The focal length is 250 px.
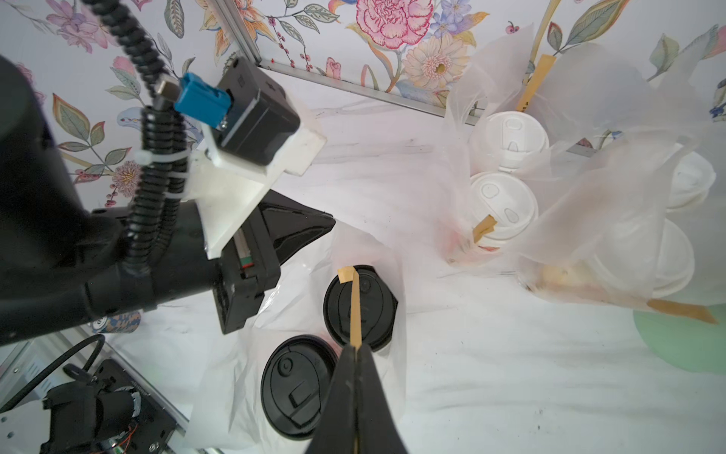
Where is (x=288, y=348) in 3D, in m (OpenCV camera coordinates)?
(-0.071, 0.130, 0.272)

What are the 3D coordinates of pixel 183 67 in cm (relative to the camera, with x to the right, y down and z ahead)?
(-42.7, -35.0, 63.3)

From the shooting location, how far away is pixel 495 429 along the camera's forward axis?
0.360m

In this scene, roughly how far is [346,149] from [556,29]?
403mm

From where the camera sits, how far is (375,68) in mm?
611

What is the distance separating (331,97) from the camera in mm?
641

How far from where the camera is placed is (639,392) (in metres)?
0.349

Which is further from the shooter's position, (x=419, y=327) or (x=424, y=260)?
(x=424, y=260)

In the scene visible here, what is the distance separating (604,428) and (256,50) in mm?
1042

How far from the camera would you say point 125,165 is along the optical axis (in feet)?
1.957

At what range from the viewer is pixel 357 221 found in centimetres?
50.7

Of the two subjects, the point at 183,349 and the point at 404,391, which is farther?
the point at 183,349

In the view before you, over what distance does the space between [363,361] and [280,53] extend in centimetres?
82.3

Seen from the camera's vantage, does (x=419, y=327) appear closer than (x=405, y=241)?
Yes

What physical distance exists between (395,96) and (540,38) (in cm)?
28.8

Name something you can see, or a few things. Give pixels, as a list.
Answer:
- brown paper-wrapped straw (355, 306)
- small patterned can (117, 321)

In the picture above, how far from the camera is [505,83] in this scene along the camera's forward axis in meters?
0.284

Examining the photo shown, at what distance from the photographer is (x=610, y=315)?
385 mm
